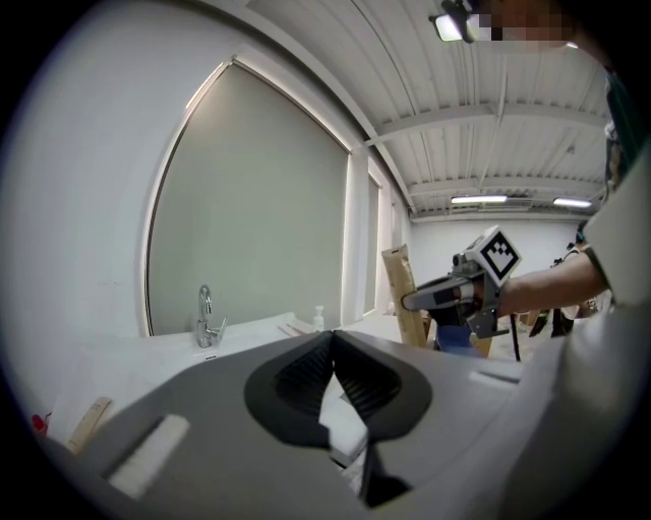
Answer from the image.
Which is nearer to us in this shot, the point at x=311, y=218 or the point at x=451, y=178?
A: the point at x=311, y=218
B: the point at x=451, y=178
A
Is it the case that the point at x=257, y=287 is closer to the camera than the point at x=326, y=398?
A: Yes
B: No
B
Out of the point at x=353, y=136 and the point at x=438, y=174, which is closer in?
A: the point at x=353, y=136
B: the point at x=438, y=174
A
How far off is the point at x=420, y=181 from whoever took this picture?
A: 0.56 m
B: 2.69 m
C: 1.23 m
B
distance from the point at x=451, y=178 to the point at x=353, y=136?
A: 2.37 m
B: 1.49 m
A
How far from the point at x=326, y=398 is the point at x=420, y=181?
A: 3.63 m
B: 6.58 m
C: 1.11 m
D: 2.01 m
A
